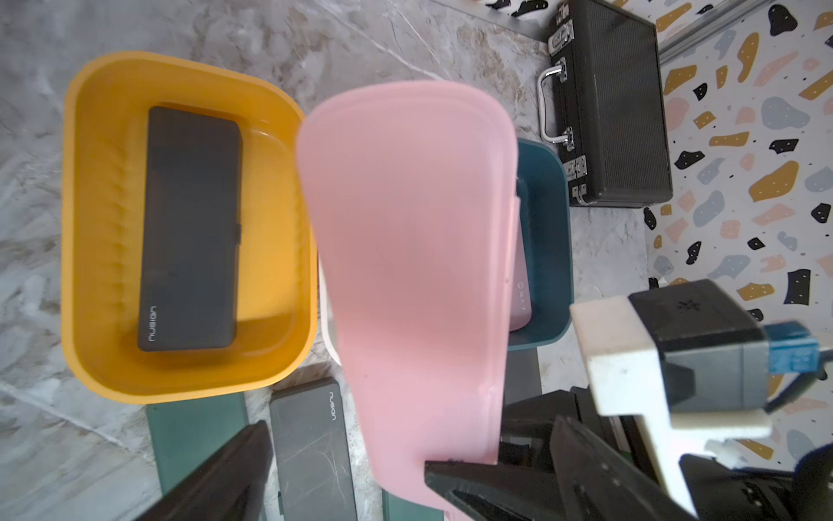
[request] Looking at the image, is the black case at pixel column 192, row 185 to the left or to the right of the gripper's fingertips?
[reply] Left
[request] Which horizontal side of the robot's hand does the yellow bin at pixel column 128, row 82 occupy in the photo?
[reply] Left
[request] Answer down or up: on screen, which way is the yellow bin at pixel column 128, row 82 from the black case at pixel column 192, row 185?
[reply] Up
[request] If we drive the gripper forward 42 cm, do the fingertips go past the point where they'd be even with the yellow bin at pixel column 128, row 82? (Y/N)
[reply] Y
